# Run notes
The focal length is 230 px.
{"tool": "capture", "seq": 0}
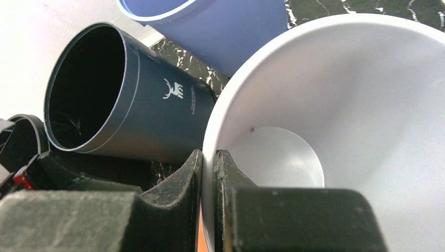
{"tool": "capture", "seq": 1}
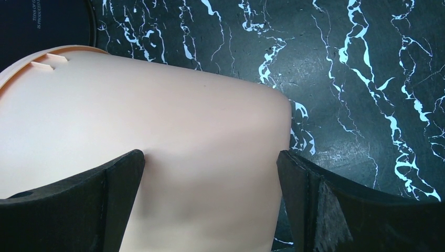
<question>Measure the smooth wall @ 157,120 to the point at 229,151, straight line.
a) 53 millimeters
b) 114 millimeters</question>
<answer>a)</answer>
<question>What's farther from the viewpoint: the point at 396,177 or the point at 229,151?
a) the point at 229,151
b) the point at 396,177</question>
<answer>b)</answer>
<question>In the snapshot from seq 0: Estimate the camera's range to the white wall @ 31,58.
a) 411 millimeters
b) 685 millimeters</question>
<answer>b)</answer>
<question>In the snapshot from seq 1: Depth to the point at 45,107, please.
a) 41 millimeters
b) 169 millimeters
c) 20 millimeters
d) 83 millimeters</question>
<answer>b)</answer>
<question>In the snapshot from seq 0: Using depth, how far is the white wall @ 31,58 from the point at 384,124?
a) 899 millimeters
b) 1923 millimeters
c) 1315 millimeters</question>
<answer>a)</answer>
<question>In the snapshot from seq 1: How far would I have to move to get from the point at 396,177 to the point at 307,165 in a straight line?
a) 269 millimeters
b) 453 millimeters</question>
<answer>a)</answer>
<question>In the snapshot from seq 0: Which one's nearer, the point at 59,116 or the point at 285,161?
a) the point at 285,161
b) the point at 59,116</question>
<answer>a)</answer>
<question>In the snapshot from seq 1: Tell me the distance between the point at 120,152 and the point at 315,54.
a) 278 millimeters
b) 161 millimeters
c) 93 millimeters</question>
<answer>a)</answer>
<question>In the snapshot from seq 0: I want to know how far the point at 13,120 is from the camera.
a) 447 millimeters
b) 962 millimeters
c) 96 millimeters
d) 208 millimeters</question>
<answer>a)</answer>
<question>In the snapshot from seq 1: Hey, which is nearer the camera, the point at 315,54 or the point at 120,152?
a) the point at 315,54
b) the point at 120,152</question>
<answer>b)</answer>
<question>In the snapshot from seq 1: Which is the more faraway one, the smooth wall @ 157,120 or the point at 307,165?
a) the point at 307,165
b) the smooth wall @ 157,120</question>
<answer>b)</answer>
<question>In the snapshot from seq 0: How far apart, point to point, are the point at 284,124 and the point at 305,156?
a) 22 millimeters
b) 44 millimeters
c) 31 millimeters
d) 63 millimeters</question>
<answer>b)</answer>
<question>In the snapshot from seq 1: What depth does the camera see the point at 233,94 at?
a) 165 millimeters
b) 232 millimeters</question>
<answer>a)</answer>
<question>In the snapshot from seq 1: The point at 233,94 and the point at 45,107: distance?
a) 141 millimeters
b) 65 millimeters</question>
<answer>a)</answer>
